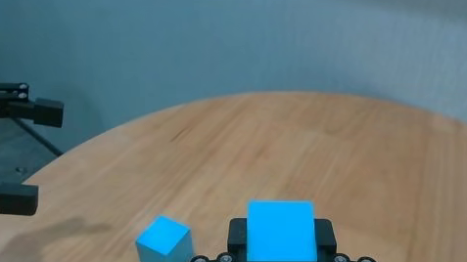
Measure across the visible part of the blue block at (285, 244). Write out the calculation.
Actual size ≈ 2.7 cm
Edges: (247, 244), (315, 244)
Size in the image = 315 - 247 = 68 px
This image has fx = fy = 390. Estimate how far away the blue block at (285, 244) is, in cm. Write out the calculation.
Distance from the camera = focal length · actual size / size in the image = 390 · 2.7 / 68 = 15.5 cm
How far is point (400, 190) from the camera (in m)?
0.37
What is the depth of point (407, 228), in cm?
32.9
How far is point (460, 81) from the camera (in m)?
0.46
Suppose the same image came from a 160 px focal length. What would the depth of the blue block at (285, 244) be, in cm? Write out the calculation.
Distance from the camera = focal length · actual size / size in the image = 160 · 2.7 / 68 = 6.4 cm
